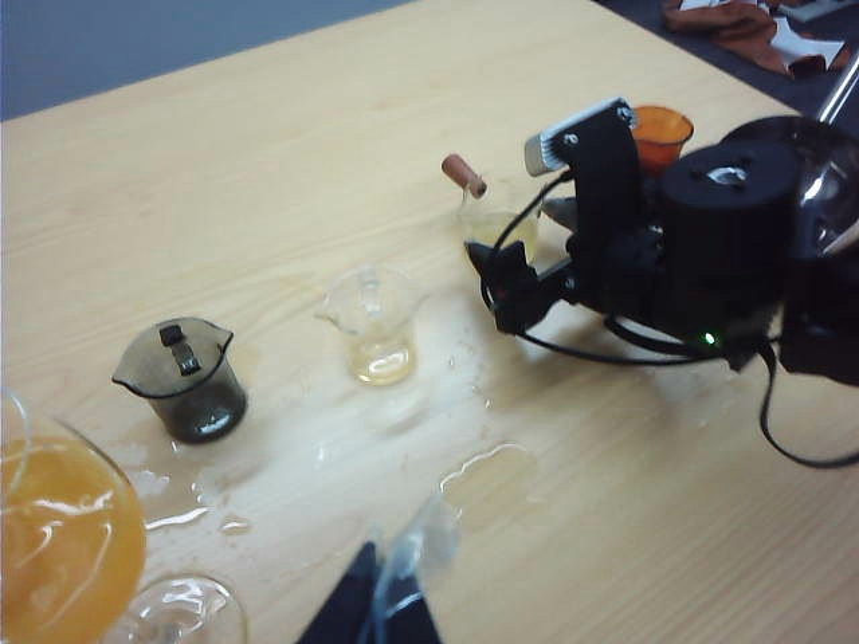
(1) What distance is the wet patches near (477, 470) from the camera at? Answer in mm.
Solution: 373
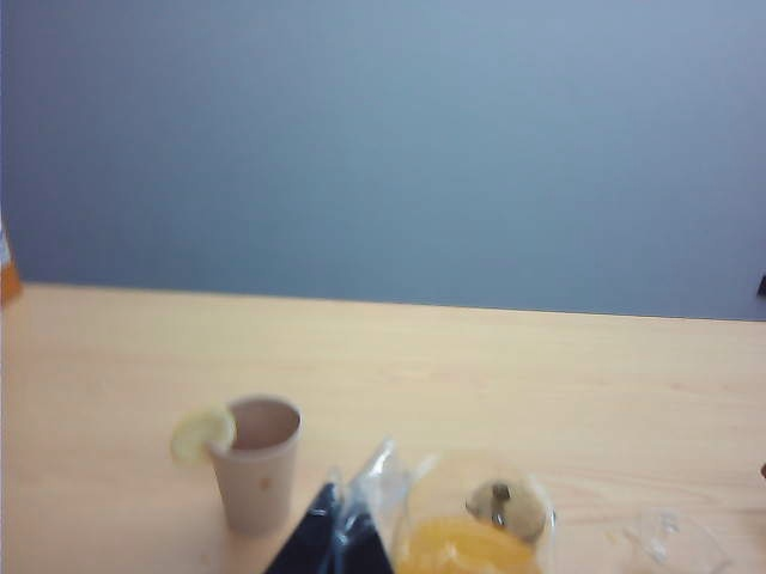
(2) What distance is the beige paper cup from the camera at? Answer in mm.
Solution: 405
